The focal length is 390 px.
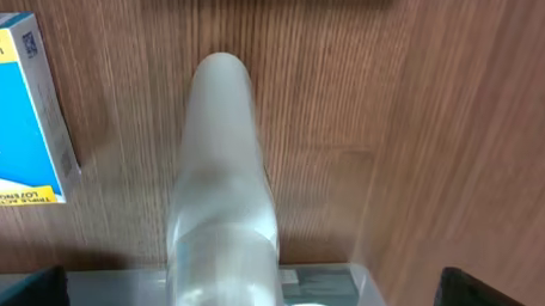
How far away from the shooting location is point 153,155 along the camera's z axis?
0.200 metres

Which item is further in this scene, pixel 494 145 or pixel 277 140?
pixel 494 145

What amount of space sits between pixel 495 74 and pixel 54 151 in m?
0.217

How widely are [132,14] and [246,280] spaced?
0.126 meters

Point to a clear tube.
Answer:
(221, 173)

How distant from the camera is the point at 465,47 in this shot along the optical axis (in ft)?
0.631

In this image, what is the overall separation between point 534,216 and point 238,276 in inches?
10.02

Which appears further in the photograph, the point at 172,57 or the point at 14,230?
the point at 14,230

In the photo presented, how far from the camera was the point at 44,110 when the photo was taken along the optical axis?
0.517ft

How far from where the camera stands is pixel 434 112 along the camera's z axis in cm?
21.0

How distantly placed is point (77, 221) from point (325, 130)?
0.149 meters

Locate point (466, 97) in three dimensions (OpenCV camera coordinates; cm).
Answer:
(10.2, -2.9, 20.8)

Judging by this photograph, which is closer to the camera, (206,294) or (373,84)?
(206,294)

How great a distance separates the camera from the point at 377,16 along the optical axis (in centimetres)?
17.8

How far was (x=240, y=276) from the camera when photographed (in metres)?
0.090

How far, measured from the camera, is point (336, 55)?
7.29 inches

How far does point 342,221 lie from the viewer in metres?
0.244

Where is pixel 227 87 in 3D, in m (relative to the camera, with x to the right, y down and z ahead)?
(-0.017, -0.025, 0.148)
